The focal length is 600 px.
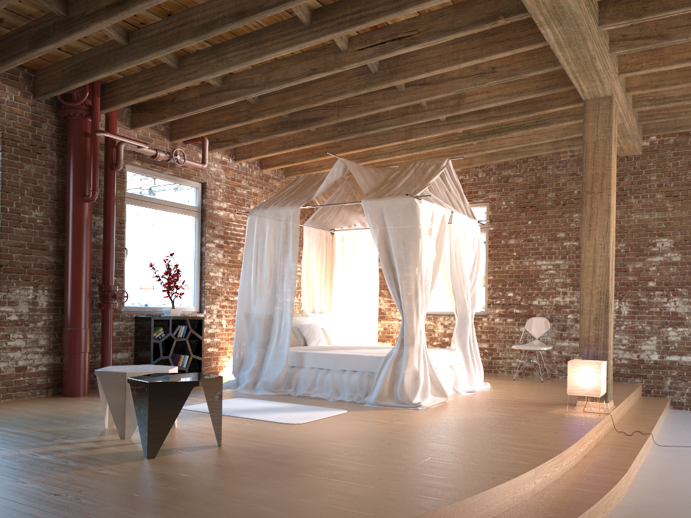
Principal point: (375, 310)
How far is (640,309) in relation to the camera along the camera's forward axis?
321 inches

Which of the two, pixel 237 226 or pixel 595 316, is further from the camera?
pixel 237 226

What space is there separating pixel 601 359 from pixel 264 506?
13.6 feet

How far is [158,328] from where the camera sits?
7227mm

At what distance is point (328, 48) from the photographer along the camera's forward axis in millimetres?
5725

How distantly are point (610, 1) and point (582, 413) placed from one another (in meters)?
3.65

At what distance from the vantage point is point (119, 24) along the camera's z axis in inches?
207

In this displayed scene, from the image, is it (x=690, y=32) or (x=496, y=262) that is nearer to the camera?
(x=690, y=32)

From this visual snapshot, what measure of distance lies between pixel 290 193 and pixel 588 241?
11.4 feet

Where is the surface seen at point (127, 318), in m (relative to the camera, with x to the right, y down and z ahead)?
(-2.97, 0.10, 7.15)

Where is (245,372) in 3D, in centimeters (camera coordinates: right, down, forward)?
(-148, 71, 683)

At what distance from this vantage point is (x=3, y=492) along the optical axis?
305 cm

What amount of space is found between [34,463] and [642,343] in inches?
288

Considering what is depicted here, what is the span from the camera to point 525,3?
13.7ft

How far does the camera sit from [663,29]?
5337 mm

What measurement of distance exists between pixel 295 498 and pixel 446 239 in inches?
205

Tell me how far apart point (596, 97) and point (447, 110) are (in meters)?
1.74

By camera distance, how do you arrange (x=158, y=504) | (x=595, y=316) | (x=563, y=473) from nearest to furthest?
(x=158, y=504), (x=563, y=473), (x=595, y=316)

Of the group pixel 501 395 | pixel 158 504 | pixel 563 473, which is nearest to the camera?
pixel 158 504

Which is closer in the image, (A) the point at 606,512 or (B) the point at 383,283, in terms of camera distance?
(A) the point at 606,512

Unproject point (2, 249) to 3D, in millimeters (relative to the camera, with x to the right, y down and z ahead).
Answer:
(-3685, -599, 5880)

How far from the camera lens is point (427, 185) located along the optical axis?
6227 mm

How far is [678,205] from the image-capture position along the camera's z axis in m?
7.94
